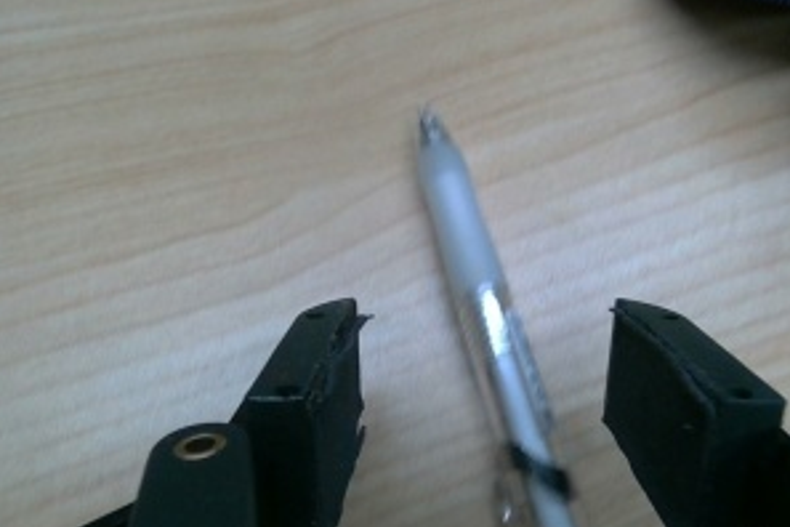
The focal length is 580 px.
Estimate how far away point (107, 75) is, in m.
0.15
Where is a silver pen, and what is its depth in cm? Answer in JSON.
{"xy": [501, 357], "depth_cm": 11.4}
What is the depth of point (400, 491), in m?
0.11
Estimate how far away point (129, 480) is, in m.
0.11
